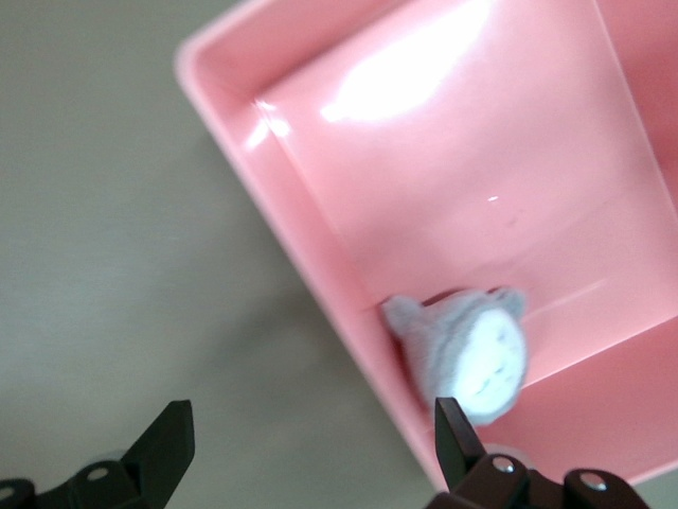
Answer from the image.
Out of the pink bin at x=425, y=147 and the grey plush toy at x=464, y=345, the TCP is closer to the grey plush toy.
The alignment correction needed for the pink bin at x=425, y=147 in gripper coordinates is 7.1 cm right and 12.0 cm up.
